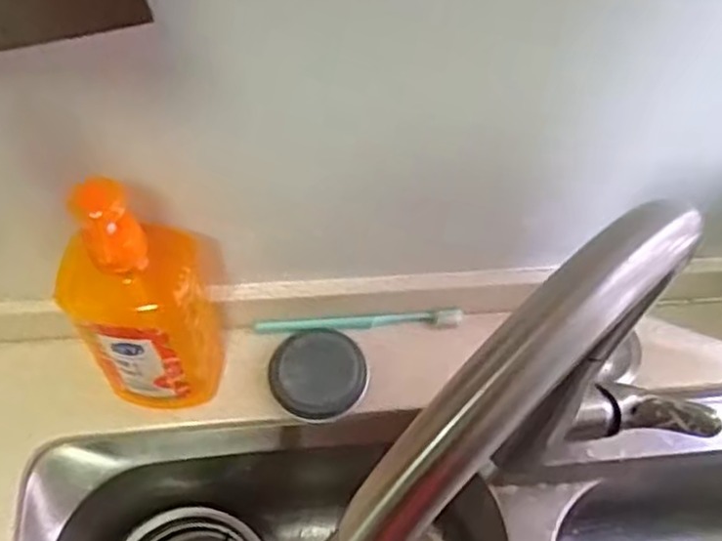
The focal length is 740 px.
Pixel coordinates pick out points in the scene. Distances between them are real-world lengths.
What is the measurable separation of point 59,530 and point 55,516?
0.012 m

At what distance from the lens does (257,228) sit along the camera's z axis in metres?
0.728

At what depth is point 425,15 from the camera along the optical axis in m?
0.741

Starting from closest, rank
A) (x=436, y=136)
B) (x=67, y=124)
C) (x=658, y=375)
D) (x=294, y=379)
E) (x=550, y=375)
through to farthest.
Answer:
1. (x=550, y=375)
2. (x=67, y=124)
3. (x=294, y=379)
4. (x=658, y=375)
5. (x=436, y=136)

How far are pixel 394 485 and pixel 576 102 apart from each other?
0.605 meters

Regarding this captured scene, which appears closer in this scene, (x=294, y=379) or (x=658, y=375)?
(x=294, y=379)

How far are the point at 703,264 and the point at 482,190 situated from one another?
9.12 inches

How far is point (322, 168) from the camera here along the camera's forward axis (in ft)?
2.453

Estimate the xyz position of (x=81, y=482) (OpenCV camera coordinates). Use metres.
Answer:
(-0.231, 0.176, 0.611)

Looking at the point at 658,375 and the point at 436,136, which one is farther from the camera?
the point at 436,136

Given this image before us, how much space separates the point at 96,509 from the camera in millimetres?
663

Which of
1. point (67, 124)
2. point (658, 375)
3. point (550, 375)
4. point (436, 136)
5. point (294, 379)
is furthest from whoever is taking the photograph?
point (436, 136)

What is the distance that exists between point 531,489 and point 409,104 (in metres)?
0.395

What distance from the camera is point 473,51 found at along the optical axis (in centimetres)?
76.0

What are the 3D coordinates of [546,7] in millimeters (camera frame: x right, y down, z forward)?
(189, -268, 750)

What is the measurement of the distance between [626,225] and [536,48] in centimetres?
53.7

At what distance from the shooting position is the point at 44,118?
52.5 cm

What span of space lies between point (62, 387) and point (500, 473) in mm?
374

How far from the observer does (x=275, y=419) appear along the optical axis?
612 mm

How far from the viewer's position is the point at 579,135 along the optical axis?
0.774 m

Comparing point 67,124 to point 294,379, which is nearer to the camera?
point 67,124

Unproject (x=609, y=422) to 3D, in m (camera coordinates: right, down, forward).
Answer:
(0.193, 0.118, 0.572)

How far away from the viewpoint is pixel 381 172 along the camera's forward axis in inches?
30.30
